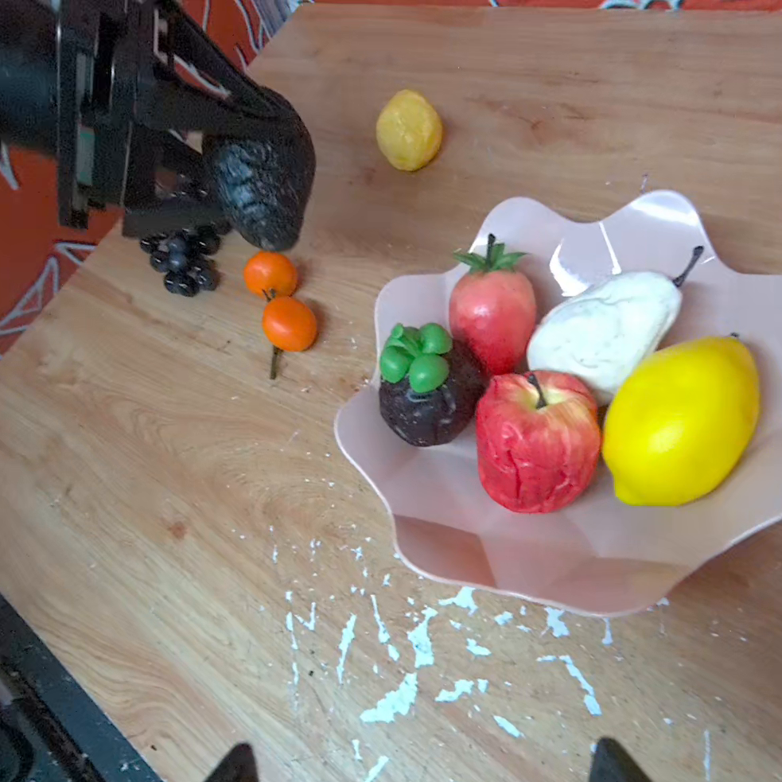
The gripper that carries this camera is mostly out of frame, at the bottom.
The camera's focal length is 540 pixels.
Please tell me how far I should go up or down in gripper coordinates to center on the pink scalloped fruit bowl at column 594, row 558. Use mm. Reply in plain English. The TCP, moving up or down in gripper coordinates to center on the pink scalloped fruit bowl at column 594, row 558, needs to go 81 millimetres down.
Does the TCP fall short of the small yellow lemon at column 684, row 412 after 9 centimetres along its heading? yes
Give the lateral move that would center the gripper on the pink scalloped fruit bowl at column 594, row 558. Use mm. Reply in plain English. Measured sideways from the fingers, the position of the pink scalloped fruit bowl at column 594, row 558 is 92 millimetres to the right.
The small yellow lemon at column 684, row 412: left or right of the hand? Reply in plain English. To bring the tool in line with the small yellow lemon at column 684, row 412, nudge it right.
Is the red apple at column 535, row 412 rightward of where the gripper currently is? yes
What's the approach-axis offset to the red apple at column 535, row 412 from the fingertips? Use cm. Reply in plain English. The approach-axis offset between the TCP and the red apple at column 535, row 412 is 19.5 centimetres.
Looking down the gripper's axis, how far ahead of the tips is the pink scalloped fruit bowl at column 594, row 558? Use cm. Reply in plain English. Only counting the approach direction, the pink scalloped fruit bowl at column 594, row 558 is forward of the fingertip plane by 16.6 centimetres.
